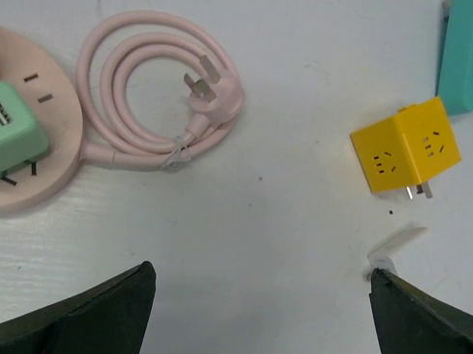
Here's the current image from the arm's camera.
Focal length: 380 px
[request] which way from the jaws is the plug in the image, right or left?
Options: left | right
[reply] left
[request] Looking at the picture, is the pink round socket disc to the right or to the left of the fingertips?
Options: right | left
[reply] left
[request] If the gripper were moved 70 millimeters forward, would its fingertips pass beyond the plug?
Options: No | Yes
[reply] Yes
